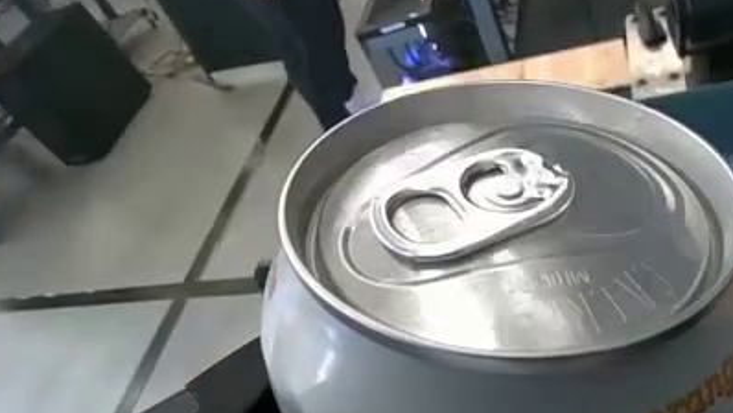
[INFO] distance between point (463, 115) and the silver soda can at (509, 297): 0.04 metres
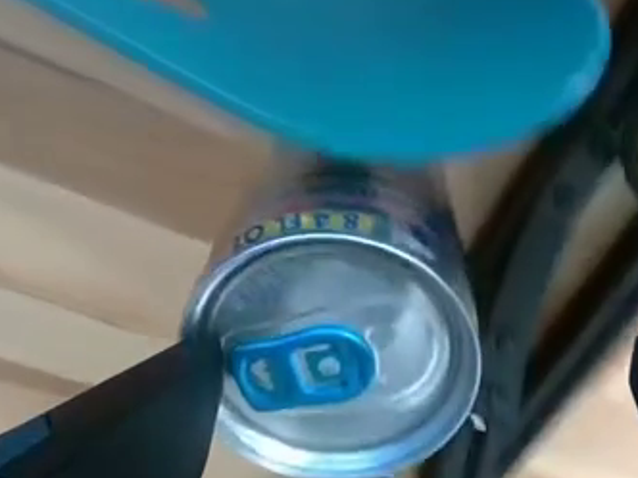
[INFO] distance between the blue-tab can at (331, 354) and point (81, 246): 0.17 metres
